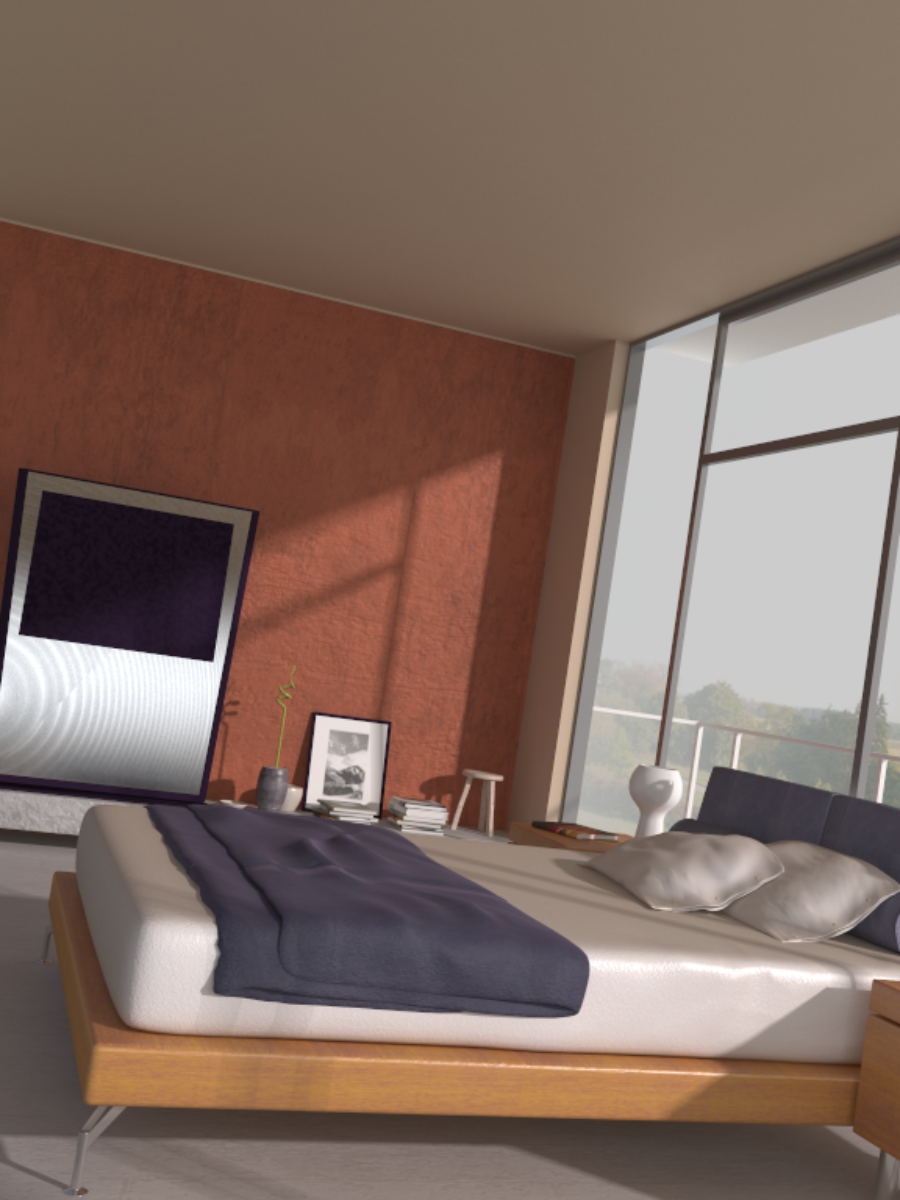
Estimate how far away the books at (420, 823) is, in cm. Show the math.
Edge pixels: (395, 823), (444, 824)
Real size ~ 27.4 cm
Size in the image = sqrt((444 - 395)**2 + (824 - 823)**2) = 49 px
Focal length ~ 1390 px
Depth = focal length * real size / size in the image = 1390 * 27.4 / 49 = 777.3 cm
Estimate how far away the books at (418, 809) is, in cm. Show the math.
Edge pixels: (387, 806), (449, 813)
Real size ~ 34.1 cm
Size in the image = sqrt((449 - 387)**2 + (813 - 806)**2) = 62 px
Depth = focal length * real size / size in the image = 1390 * 34.1 / 62 = 764.5 cm
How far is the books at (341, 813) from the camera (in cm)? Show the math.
Edge pixels: (312, 807), (377, 820)
Real size ~ 36.3 cm
Size in the image = sqrt((377 - 312)**2 + (820 - 807)**2) = 66 px
Depth = focal length * real size / size in the image = 1390 * 36.3 / 66 = 764.5 cm
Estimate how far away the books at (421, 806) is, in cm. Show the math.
Edge pixels: (388, 804), (446, 811)
Real size ~ 32.3 cm
Size in the image = sqrt((446 - 388)**2 + (811 - 804)**2) = 58 px
Depth = focal length * real size / size in the image = 1390 * 32.3 / 58 = 774.1 cm
